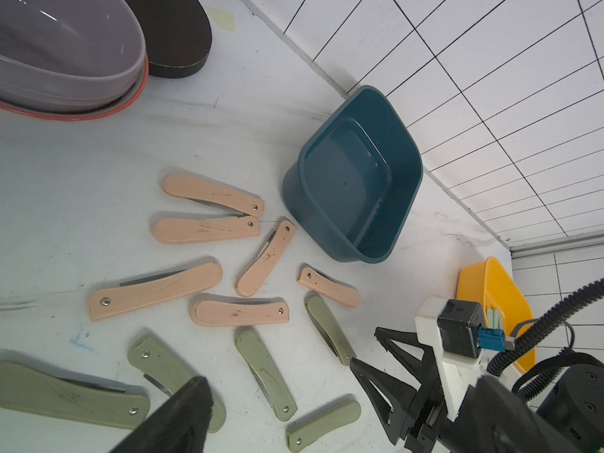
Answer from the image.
Question: Pixel <232, 64>: less than 7 inches from camera? Yes or no?
Answer: no

Question: Could you check which is nearer to the camera, pixel <324, 334> or pixel <129, 25>?
Answer: The closer one is pixel <129, 25>.

Question: how far between pixel <416, 70> and pixel <232, 64>
Answer: Close to 11.2 inches.

Question: Give me the range from the camera to pixel <144, 379>.
Answer: Looks like 9.2 inches.

